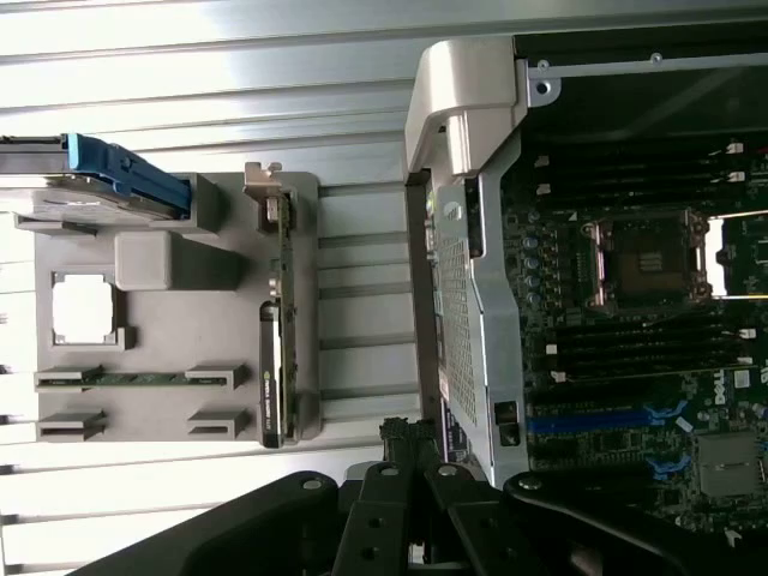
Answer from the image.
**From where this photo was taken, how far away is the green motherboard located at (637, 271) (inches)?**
13.9 in

